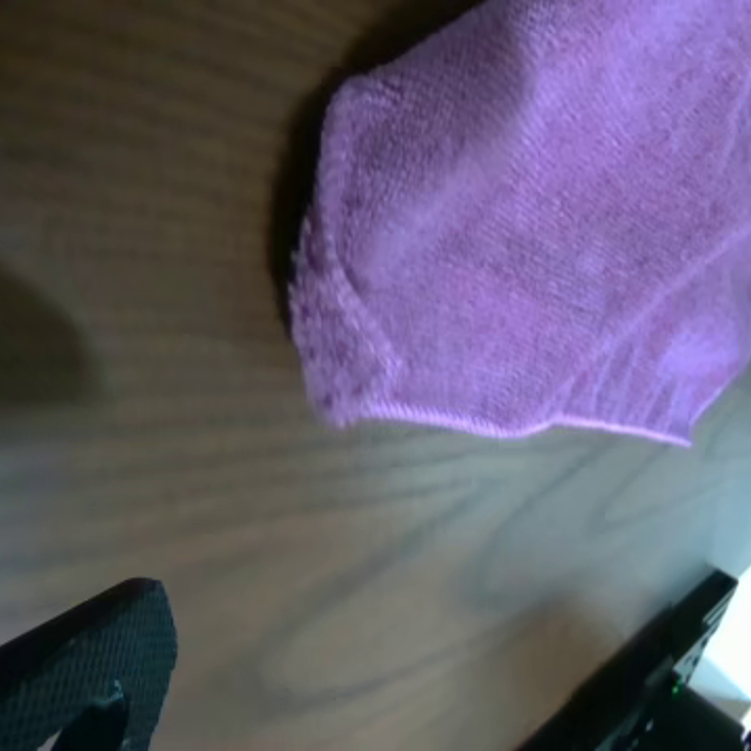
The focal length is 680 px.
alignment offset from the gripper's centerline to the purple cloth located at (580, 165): right: 2.9cm, up: 4.3cm
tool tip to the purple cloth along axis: 11.9cm
